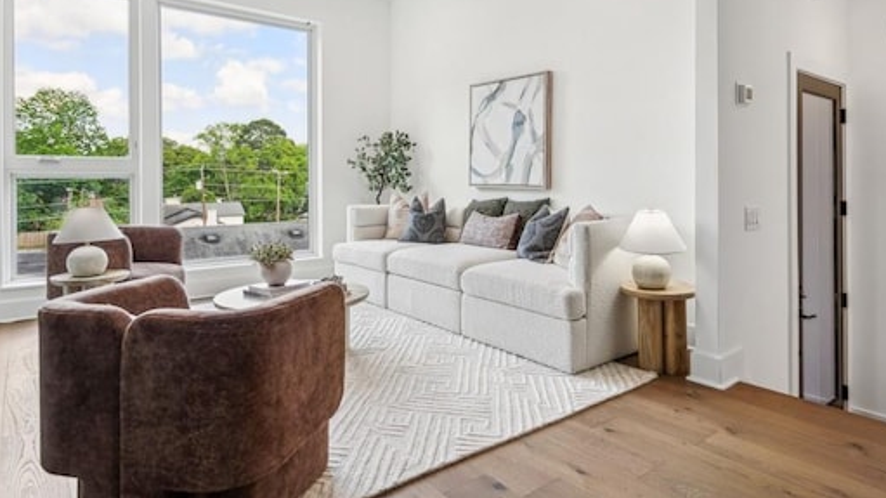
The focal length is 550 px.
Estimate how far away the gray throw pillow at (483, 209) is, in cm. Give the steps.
Opposite edges: (462, 214), (507, 202)
Real span ≈ 40.5 cm
Apparent span = sqrt((507 - 462)^2 + (214 - 202)^2) = 47 px
Distance from the camera = focal length * real span / apparent span = 550 * 40.5 / 47 = 473.9 cm
